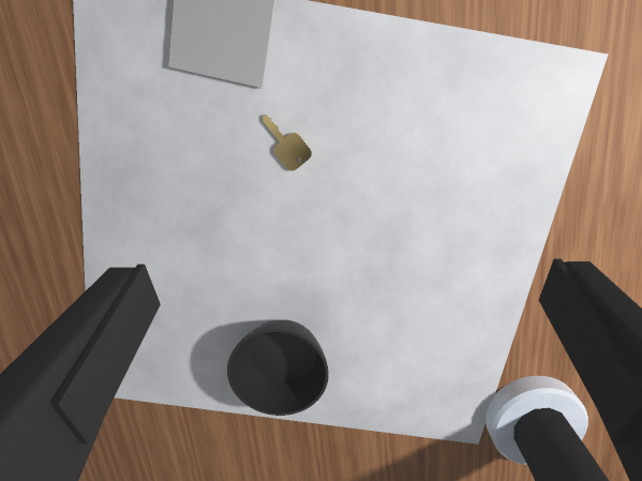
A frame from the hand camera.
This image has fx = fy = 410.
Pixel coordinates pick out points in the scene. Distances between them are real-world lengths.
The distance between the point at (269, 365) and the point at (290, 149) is 20.0 cm.
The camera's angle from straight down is 18 deg.
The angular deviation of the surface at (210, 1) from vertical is 90 deg.
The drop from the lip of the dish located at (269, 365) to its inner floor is 3.3 cm.
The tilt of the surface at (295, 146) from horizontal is 0 deg.
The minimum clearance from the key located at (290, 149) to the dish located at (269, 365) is 12.8 cm.
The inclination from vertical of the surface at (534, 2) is 90 deg.
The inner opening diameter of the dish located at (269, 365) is 8.1 cm.
